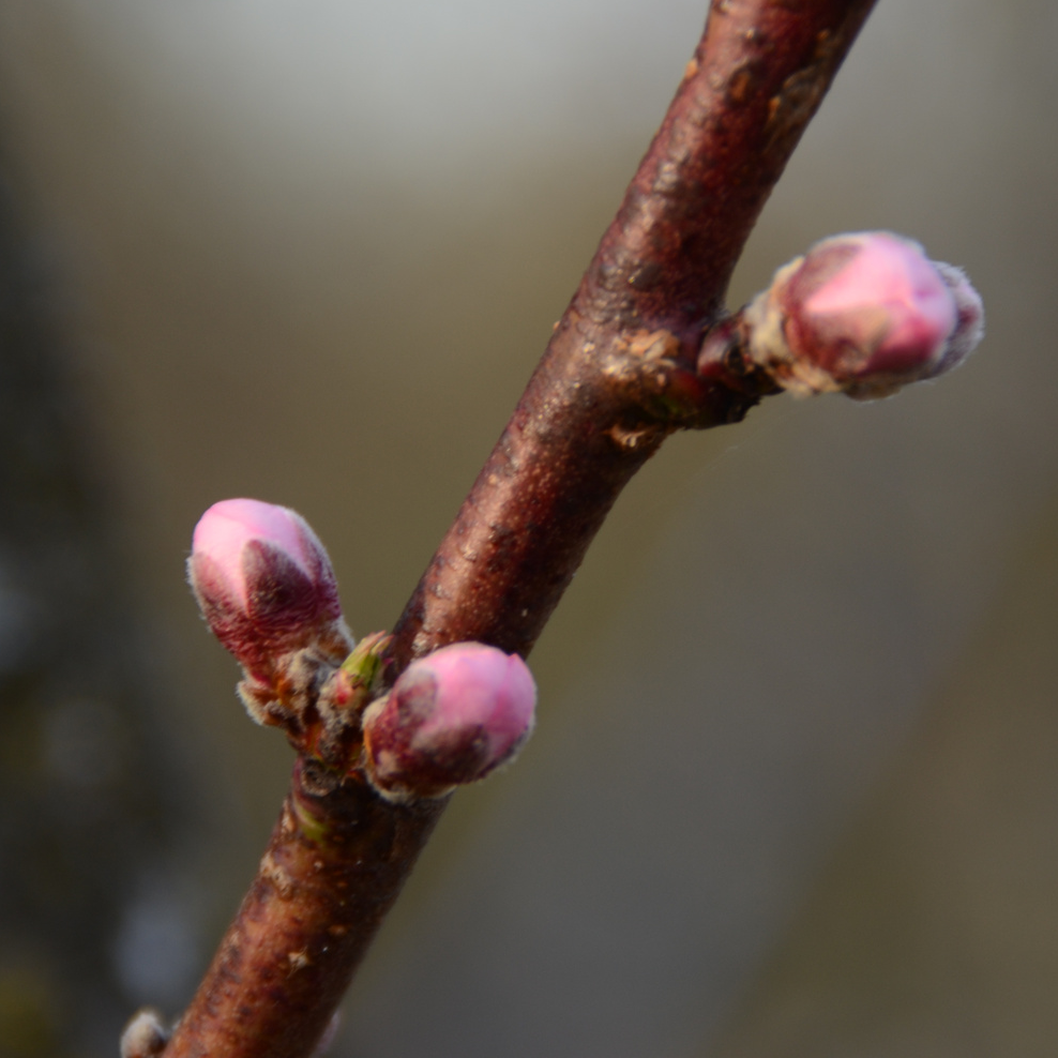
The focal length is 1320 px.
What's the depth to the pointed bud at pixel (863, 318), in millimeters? About 53 mm.
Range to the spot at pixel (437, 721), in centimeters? About 5.7 cm from the camera.
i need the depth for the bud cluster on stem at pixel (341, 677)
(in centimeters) Looks like 6.5 cm.
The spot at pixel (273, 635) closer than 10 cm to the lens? Yes.
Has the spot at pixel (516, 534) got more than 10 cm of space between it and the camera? No.
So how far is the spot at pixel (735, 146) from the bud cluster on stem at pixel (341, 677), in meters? About 0.031 m.
